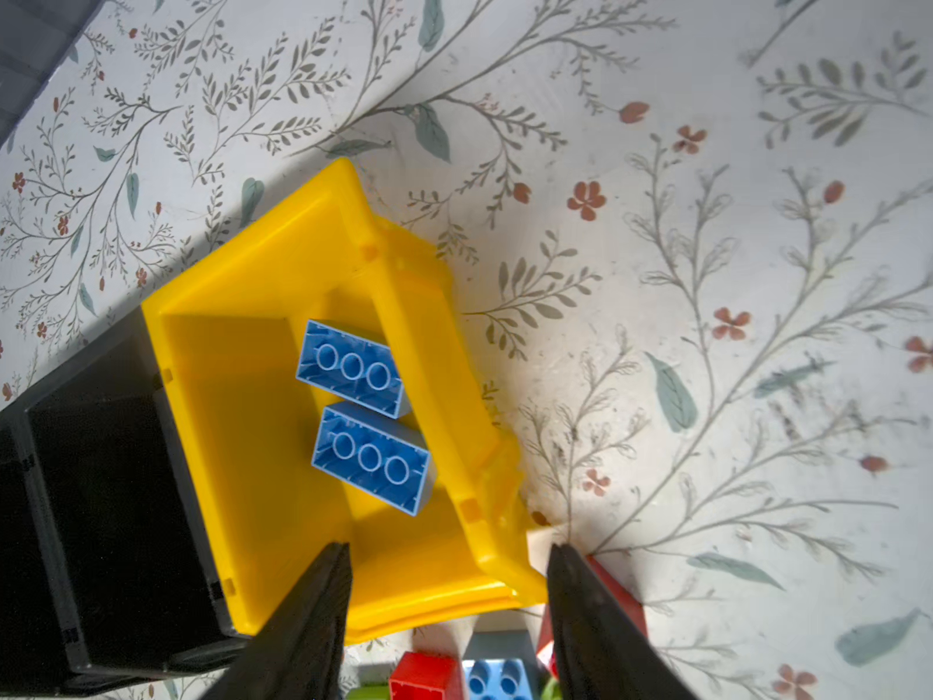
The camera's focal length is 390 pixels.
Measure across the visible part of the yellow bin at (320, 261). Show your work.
Real size ≈ 18.0 cm
Edges: (280, 203), (401, 629)
Size in the image = √((401 − 280)² + (629 − 203)²) = 443 px
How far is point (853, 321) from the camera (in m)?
0.153
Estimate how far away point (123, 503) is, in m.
0.244
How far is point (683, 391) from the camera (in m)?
0.174
